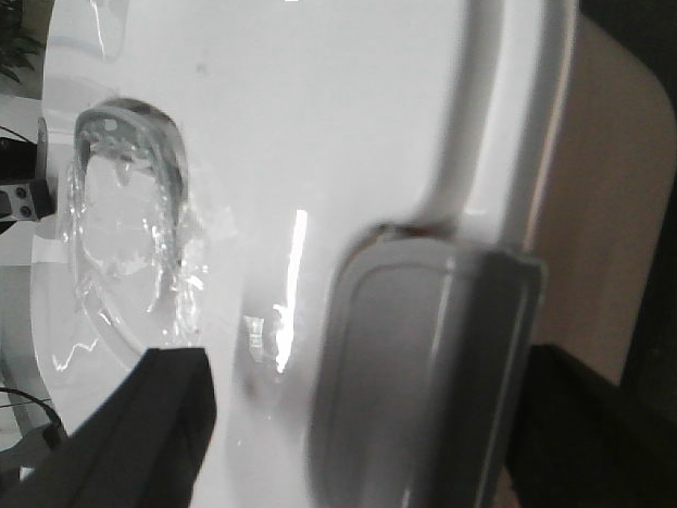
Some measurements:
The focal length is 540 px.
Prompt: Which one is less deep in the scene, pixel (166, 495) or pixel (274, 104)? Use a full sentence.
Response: Pixel (166, 495) and pixel (274, 104) differ in depth, and the closer of them is pixel (166, 495).

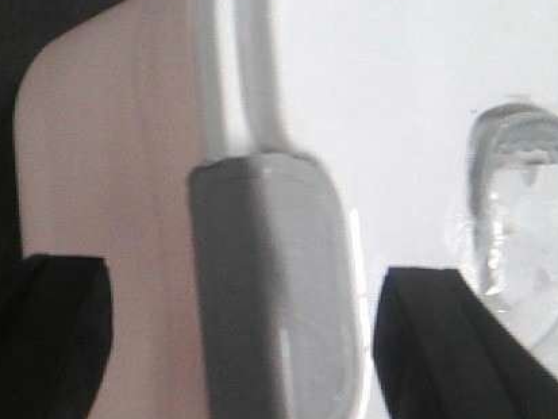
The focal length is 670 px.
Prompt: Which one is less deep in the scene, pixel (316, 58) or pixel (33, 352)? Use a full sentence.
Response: Pixel (316, 58) and pixel (33, 352) differ in depth, and the closer of them is pixel (33, 352).

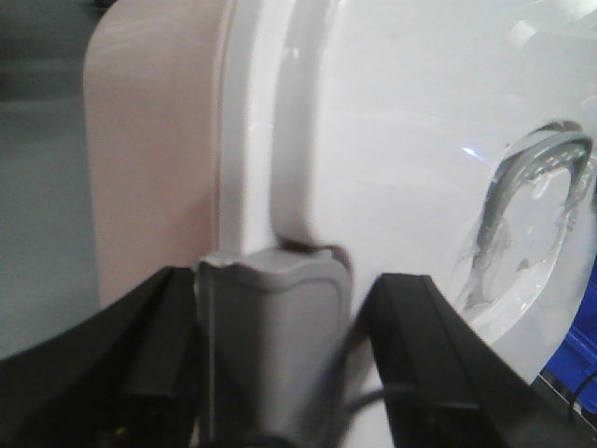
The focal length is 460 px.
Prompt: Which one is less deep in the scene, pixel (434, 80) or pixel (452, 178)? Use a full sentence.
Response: Pixel (434, 80) and pixel (452, 178) differ in depth, and the closer of them is pixel (434, 80).

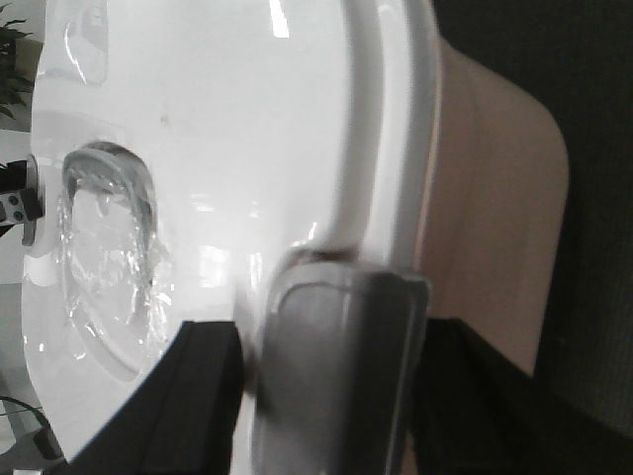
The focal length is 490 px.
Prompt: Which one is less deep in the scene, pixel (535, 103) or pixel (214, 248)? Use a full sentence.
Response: Pixel (535, 103) and pixel (214, 248) differ in depth, and the closer of them is pixel (214, 248).

